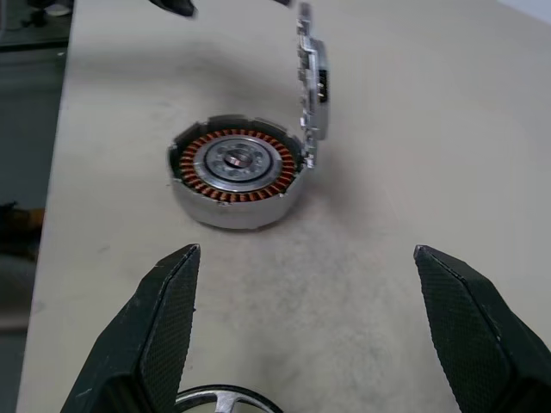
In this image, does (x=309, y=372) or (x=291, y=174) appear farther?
(x=291, y=174)

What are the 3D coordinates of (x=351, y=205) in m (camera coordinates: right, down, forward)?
(0.053, 0.000, 0.220)

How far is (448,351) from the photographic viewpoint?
0.274 feet

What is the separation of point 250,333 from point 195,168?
0.102 metres

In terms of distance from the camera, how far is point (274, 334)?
0.155 m

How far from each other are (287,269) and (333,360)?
0.050 m

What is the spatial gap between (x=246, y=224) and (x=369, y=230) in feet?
0.245

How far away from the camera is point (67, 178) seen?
0.698 feet

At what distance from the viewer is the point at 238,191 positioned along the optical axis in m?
0.196

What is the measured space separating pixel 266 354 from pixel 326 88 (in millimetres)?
123

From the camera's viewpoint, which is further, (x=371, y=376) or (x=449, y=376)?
(x=371, y=376)

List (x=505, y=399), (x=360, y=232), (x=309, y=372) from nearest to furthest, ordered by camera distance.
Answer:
(x=505, y=399)
(x=309, y=372)
(x=360, y=232)

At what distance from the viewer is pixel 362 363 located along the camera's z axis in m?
0.150

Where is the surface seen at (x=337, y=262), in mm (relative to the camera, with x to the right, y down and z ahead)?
(37, 31, 187)

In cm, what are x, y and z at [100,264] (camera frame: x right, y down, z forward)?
(-8.7, 3.0, 17.2)

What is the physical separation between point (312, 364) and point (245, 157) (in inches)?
4.94

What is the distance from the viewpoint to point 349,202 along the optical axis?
22.2cm

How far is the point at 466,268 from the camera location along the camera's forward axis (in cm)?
8.5

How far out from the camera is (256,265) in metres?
0.181

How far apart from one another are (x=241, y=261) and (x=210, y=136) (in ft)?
0.302

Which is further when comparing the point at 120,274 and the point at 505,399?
the point at 120,274

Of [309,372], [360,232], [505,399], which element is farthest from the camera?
[360,232]

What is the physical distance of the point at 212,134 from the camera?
22.9 centimetres
